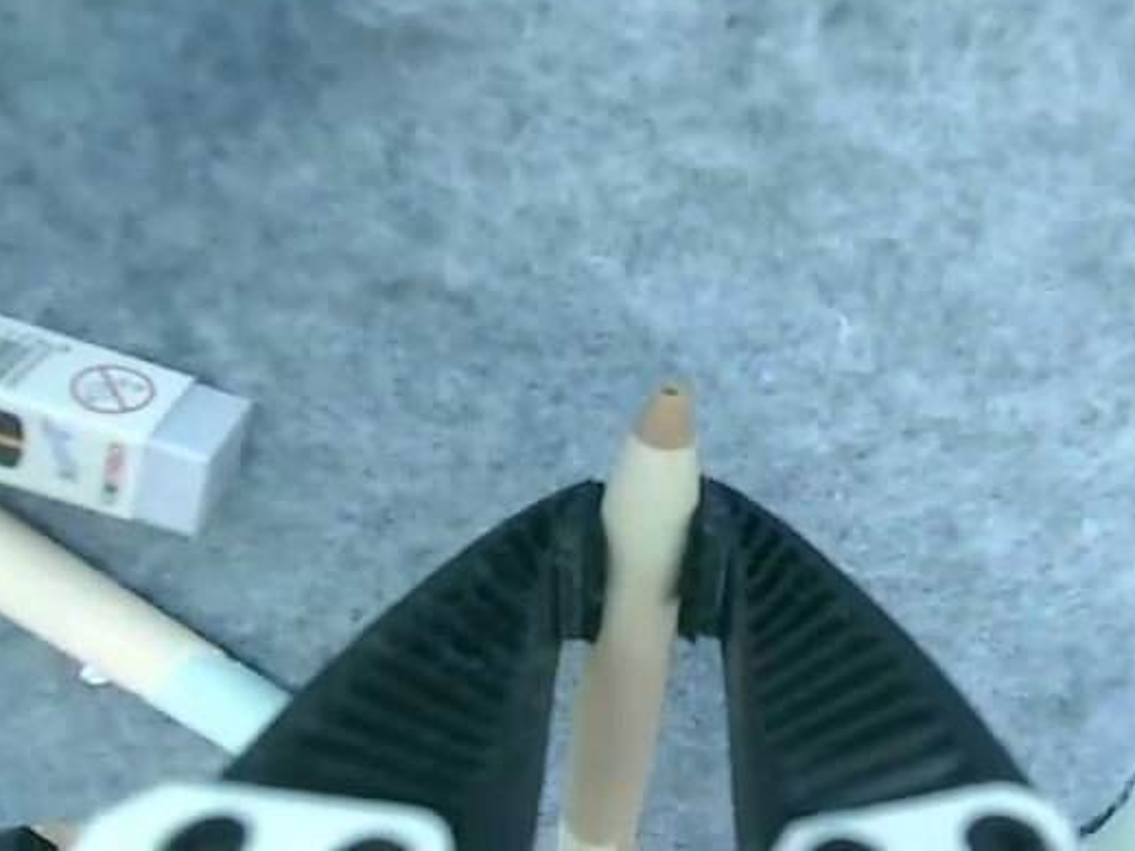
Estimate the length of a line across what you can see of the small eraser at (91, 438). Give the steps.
Real size ~ 2.2 cm
Endpoints: (71, 505), (119, 352)
Size in the image = sqrt((119 - 71)**2 + (505 - 352)**2) = 160 px
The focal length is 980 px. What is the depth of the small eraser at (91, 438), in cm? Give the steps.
Distance = focal length * real size / size in the image = 980 * 2.2 / 160 = 13.5 cm
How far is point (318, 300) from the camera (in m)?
0.14
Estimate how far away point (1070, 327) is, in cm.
14.6
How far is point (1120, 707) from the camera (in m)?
0.18
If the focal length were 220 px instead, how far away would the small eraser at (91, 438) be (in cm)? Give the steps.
Distance = focal length * real size / size in the image = 220 * 2.2 / 160 = 3.0 cm
